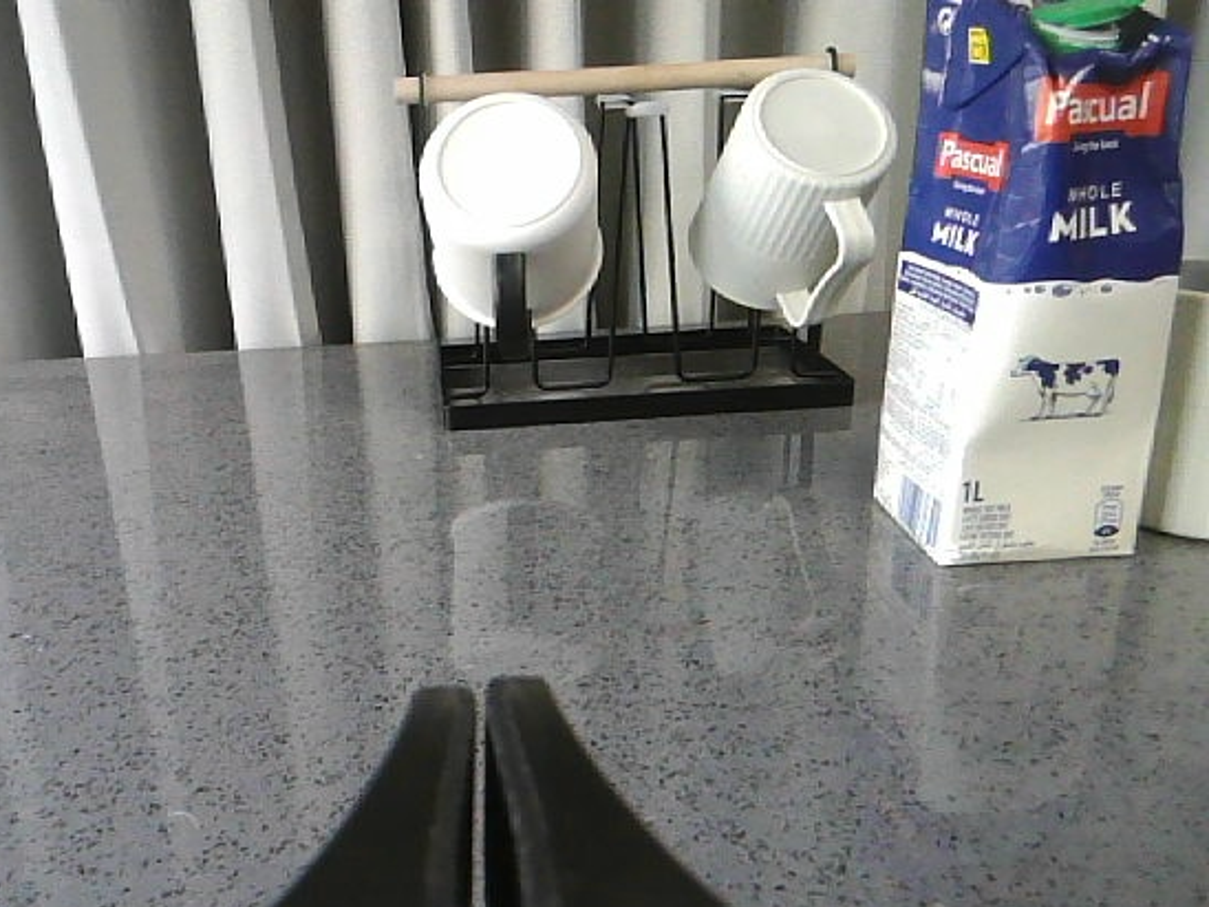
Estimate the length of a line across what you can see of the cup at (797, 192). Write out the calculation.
Actual size ≈ 8.1 cm
Edges: (721, 160), (871, 223)
Size in pixels = √((871 - 721)² + (223 - 160)²) = 163 px
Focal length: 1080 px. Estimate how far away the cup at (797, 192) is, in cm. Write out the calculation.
Depth = focal length · actual size / size in pixels = 1080 · 8.1 / 163 = 53.7 cm
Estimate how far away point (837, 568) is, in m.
0.415
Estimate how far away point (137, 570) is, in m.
0.447
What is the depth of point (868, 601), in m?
0.390
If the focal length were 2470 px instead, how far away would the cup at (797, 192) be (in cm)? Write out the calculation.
Depth = focal length · actual size / size in pixels = 2470 · 8.1 / 163 = 122.7 cm
